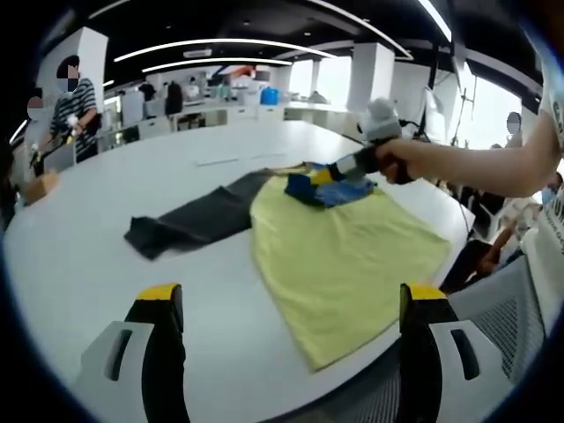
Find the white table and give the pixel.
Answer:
[78,238]

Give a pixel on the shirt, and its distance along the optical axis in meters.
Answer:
(343, 256), 0.266 meters

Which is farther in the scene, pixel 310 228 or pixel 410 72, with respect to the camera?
pixel 410 72

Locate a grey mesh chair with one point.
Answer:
[503,300]

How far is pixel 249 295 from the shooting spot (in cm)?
20.5

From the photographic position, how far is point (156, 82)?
371.8 cm

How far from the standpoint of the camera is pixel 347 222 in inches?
13.15

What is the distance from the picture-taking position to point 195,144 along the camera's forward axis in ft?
2.179

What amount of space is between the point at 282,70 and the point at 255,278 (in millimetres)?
7156

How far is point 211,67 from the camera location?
4.359m

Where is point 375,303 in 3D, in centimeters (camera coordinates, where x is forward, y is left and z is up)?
(20.1, -11.1, -12.2)

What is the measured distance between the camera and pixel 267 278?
0.749ft

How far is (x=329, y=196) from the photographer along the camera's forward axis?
0.395m

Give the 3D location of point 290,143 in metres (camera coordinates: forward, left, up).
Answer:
(0.720, -0.001, 0.262)

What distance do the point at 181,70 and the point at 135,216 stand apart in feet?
21.273

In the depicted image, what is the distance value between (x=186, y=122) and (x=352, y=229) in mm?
4950

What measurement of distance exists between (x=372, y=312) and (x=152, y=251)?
0.327 m

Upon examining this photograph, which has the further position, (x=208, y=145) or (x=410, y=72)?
(x=410, y=72)

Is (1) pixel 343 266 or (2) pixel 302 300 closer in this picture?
(2) pixel 302 300

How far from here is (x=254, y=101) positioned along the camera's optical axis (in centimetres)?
219.2
